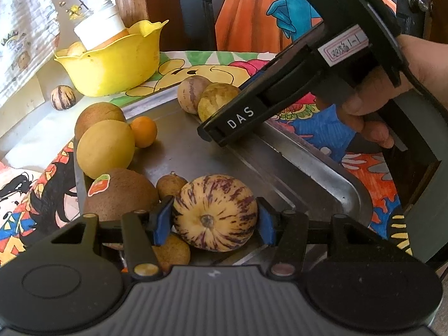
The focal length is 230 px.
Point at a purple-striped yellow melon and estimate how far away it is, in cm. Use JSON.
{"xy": [214, 212], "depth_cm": 12.1}
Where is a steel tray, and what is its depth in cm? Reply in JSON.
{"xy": [307, 166], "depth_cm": 19.3}
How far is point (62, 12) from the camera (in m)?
0.321
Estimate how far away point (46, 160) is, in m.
0.251
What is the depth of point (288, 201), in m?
0.173
